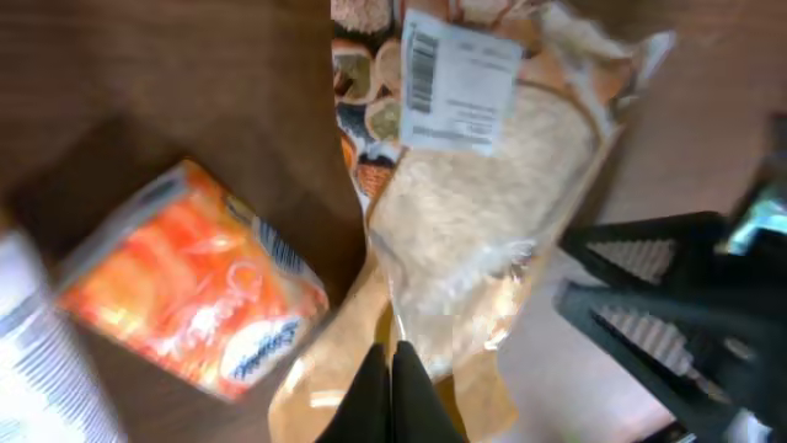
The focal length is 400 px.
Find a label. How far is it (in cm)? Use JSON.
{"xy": [460, 63], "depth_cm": 14.3}
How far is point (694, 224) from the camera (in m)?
0.210
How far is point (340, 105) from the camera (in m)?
0.143
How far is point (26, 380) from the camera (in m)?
0.099
